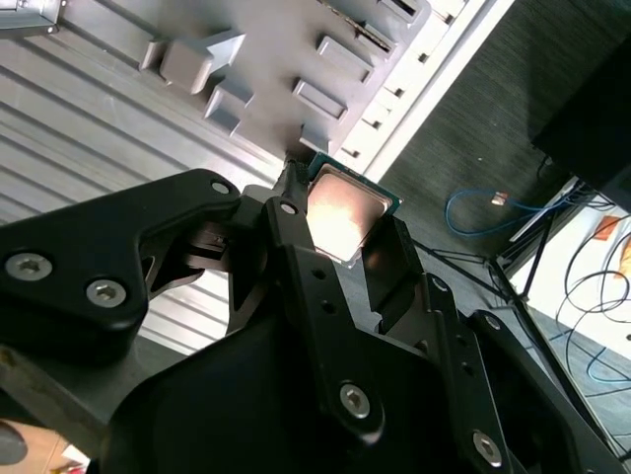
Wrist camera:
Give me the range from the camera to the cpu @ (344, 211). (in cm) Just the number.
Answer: 15.0
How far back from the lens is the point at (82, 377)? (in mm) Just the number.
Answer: 64
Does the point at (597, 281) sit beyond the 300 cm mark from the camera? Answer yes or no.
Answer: no
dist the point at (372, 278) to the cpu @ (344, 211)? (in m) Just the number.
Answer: 0.027
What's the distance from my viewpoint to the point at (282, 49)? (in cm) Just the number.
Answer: 38.3
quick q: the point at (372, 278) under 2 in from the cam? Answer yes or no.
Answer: no
